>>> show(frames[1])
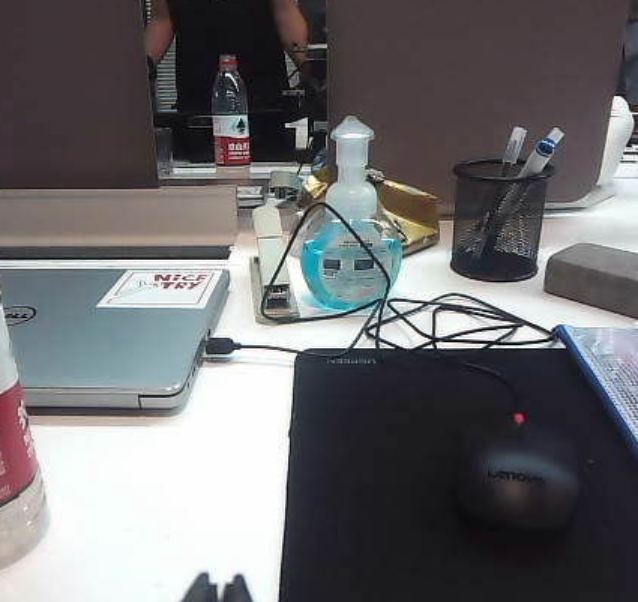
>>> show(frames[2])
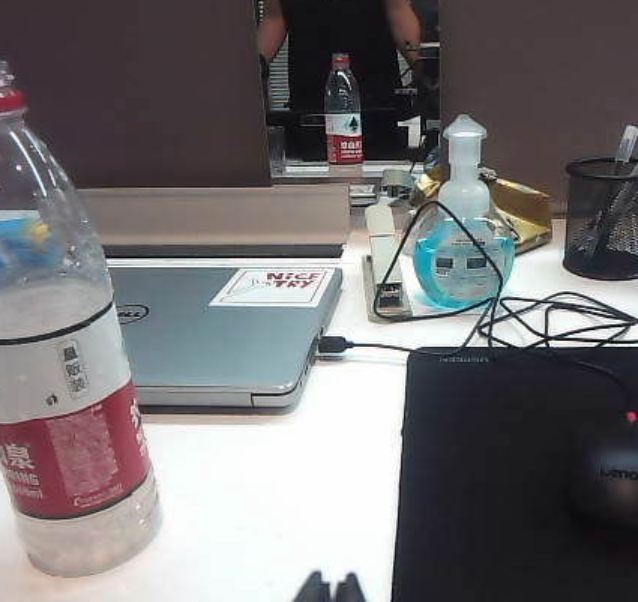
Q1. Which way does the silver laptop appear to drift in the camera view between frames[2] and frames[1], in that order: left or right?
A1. Left.

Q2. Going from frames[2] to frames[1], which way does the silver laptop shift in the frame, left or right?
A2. Left.

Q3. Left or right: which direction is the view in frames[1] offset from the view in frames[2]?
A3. Right.

